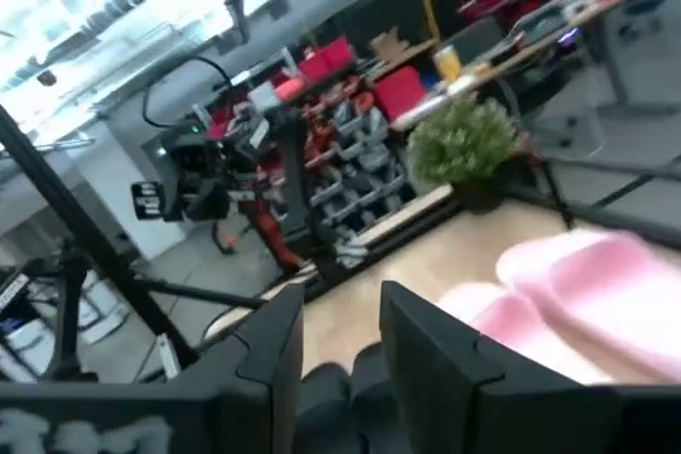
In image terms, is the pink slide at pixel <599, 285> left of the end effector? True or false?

false

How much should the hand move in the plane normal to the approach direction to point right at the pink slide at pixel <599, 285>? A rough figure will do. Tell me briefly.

You'd move 0.28 m right and 0.13 m down.

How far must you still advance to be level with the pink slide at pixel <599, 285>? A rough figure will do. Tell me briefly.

Around 0.25 m forward.

